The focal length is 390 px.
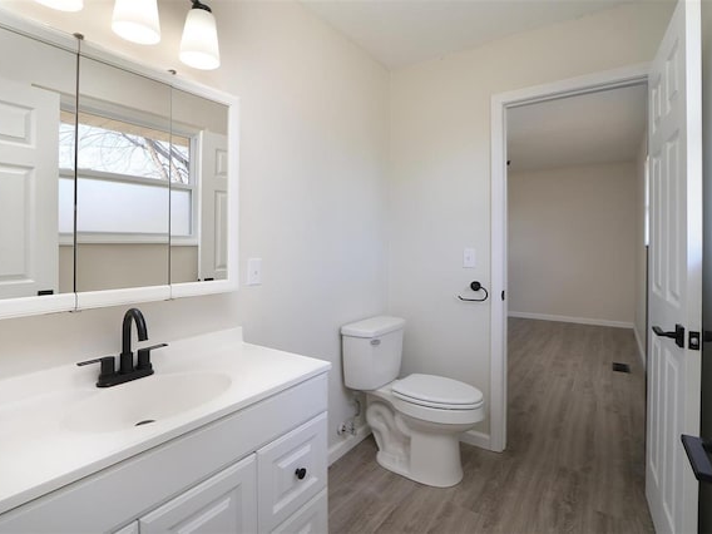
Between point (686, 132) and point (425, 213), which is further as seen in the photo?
point (425, 213)

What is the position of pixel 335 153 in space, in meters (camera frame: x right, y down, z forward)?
(-0.12, -0.64, 2.19)

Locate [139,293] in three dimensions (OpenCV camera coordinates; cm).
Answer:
(-69, 9, 125)

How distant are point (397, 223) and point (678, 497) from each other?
6.25ft

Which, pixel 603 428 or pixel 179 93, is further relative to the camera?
pixel 603 428

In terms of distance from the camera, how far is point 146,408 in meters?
1.19

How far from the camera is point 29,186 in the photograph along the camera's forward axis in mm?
1033

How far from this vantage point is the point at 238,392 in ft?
3.57

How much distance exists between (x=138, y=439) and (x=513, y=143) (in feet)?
15.5

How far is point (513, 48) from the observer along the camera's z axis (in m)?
2.20

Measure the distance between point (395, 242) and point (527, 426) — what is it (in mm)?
1526

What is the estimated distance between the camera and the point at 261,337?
1.76 metres

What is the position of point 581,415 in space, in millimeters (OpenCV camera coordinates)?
(1611, 1062, 2745)

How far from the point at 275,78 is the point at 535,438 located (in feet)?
8.41

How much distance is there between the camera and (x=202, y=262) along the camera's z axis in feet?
4.77

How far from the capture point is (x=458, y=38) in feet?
7.29

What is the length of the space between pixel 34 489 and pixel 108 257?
0.68 meters

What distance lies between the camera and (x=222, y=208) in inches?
59.9

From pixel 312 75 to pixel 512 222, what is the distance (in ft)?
17.2

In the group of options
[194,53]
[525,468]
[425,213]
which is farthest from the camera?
[425,213]

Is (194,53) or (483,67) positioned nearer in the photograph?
(194,53)

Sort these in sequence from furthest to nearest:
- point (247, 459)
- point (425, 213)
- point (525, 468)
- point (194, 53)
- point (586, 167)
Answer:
point (586, 167) > point (425, 213) > point (525, 468) > point (194, 53) > point (247, 459)

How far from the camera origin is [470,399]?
75.4 inches
